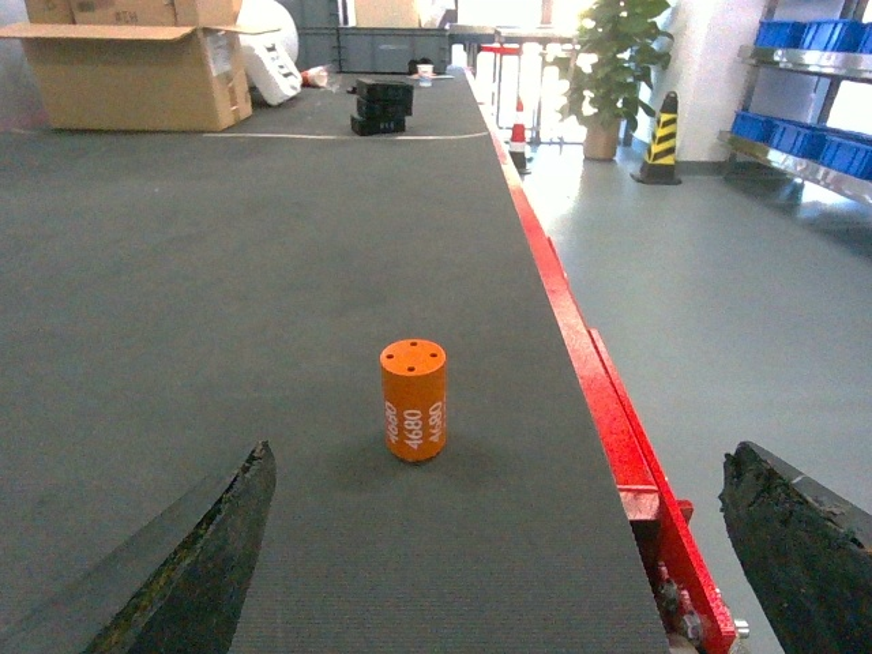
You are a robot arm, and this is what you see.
- the orange cap located at [413, 402] observed depth: 14.2 in
- length of the orange cap located at [413, 402]: 3.5 in
- the orange cap located at [413, 402] width: 1.7 in
